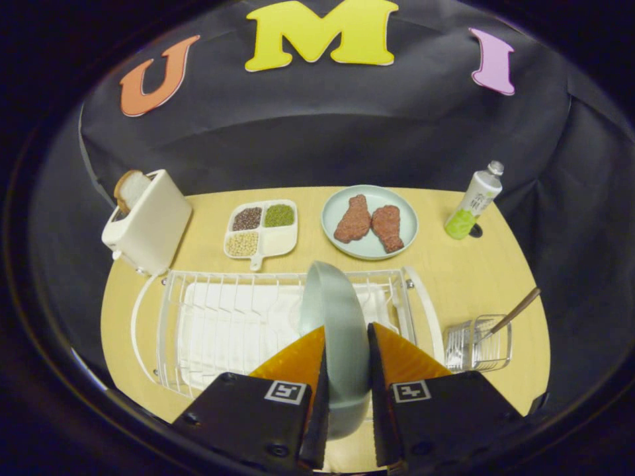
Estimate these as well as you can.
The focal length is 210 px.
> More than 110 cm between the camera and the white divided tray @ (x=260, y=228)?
no
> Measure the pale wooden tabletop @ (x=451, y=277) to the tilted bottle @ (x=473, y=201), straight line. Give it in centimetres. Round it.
18 cm
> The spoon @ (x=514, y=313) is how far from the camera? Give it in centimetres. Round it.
18 cm
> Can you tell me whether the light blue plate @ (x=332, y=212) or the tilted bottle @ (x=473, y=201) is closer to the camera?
the tilted bottle
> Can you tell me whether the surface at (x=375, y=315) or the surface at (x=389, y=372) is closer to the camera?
the surface at (x=389, y=372)
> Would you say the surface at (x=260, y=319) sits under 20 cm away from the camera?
no
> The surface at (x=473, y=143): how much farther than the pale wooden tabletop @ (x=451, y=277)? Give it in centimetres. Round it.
11 cm
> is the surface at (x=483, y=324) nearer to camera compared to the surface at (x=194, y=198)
yes
